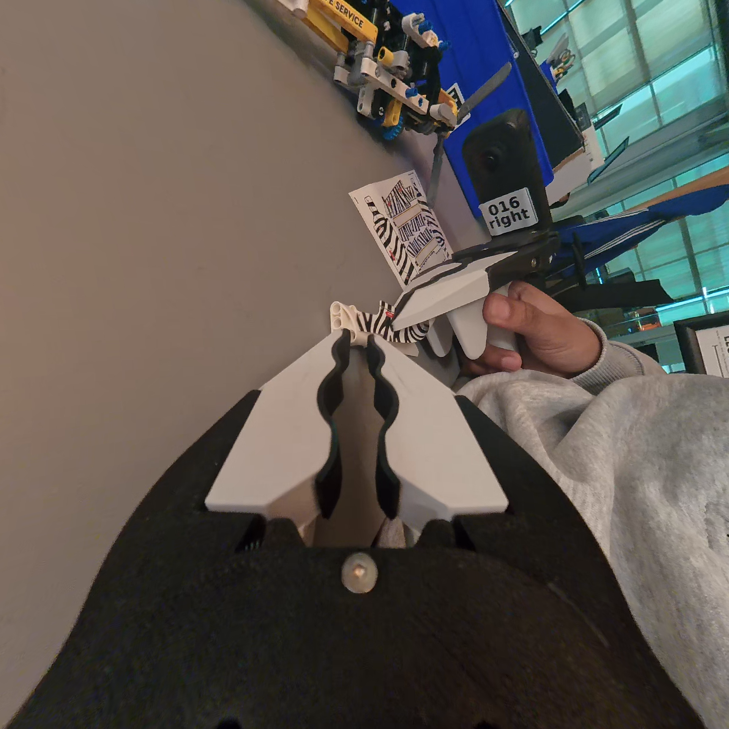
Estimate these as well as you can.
Is the spot at pixel (232, 483) farther from the camera than the spot at pixel (355, 489)? Write 1 for yes and 0 for no.
0
Which object has the greater depth, the spot at pixel (392, 11) or the spot at pixel (546, 19)?
the spot at pixel (546, 19)
How much distance separates the camera from the spot at pixel (696, 125)? A rough figure will do. Spell it out.
four hundred twenty-eight centimetres
Please tell me whether the spot at pixel (80, 109) or the spot at pixel (568, 699) is farther from the camera.
the spot at pixel (80, 109)
